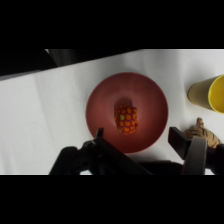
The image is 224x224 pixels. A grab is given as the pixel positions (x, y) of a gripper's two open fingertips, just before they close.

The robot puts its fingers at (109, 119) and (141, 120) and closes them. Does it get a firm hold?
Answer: Yes

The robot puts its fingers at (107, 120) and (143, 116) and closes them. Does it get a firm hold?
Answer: Yes

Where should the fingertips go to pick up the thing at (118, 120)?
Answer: [[110, 119], [140, 116]]

